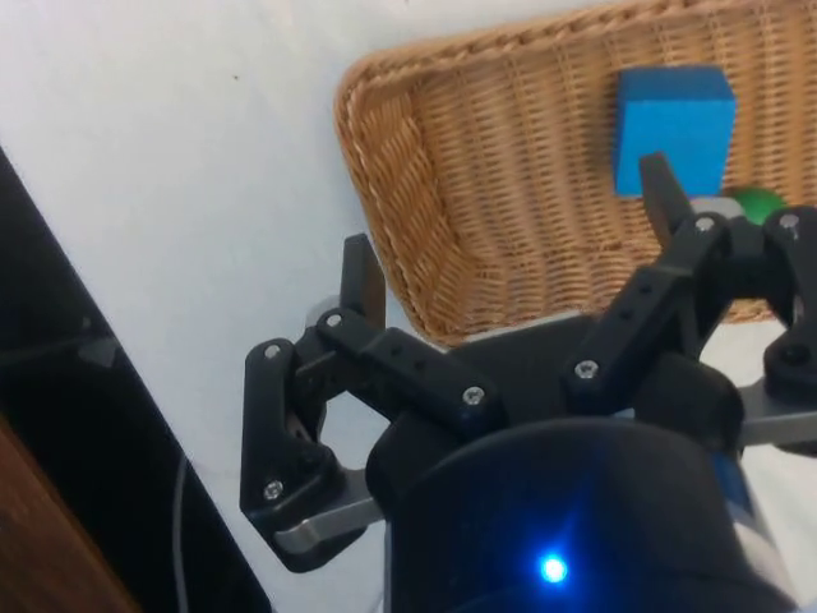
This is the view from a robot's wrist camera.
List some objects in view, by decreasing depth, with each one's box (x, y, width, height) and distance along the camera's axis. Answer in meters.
- wicker basket: [336, 0, 481, 345], 0.452 m
- green ball: [729, 188, 57, 37], 0.421 m
- blue cube: [614, 65, 123, 132], 0.367 m

